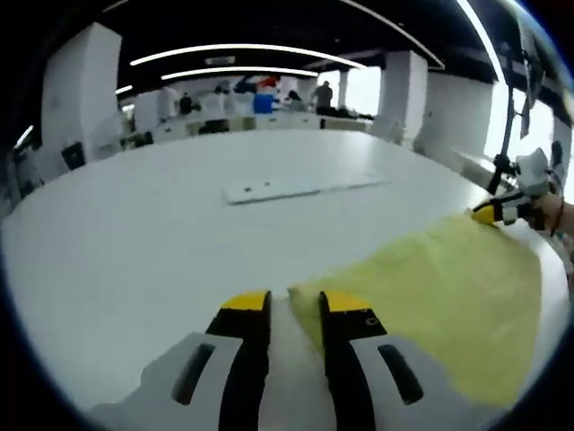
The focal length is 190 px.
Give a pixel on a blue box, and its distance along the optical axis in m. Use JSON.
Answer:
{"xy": [262, 103], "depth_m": 1.969}

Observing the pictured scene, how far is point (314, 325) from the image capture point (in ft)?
0.36

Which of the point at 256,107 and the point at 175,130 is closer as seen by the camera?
the point at 175,130

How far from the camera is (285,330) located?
0.356 feet

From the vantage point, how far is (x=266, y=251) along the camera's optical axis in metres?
0.17

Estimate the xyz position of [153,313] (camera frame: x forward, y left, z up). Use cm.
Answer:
(10.2, 10.9, -7.8)

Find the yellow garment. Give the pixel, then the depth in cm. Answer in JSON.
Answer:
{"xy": [430, 297], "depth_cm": 11.7}

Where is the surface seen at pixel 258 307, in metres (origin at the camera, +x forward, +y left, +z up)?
(0.093, 0.019, -0.051)

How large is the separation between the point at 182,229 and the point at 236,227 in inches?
2.59

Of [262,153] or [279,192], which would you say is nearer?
[279,192]

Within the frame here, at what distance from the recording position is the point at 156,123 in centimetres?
151.2

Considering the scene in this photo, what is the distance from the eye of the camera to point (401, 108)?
313.3 cm

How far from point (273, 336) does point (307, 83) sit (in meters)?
6.81

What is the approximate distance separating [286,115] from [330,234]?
2162 millimetres

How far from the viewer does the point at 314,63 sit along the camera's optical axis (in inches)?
189.41

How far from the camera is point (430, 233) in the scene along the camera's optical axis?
0.634ft

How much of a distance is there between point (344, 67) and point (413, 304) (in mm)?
6366

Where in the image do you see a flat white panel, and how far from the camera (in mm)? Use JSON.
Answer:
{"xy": [300, 187], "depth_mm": 290}

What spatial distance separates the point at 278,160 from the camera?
1.308ft

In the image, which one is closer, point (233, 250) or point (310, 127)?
point (233, 250)
